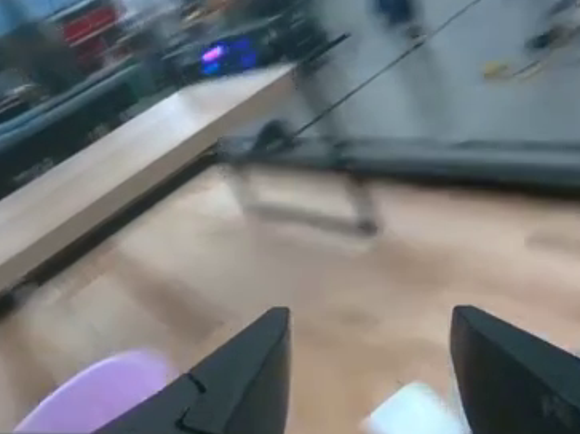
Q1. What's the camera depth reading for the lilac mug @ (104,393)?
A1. About 25.9 cm

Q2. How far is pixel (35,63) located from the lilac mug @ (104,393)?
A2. About 182.1 cm

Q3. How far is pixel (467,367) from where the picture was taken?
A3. About 9.5 cm

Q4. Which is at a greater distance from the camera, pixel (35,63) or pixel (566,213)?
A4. Pixel (35,63)

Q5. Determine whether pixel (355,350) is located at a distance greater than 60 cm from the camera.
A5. Nope

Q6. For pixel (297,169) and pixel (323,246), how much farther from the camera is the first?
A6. About 17.2 cm

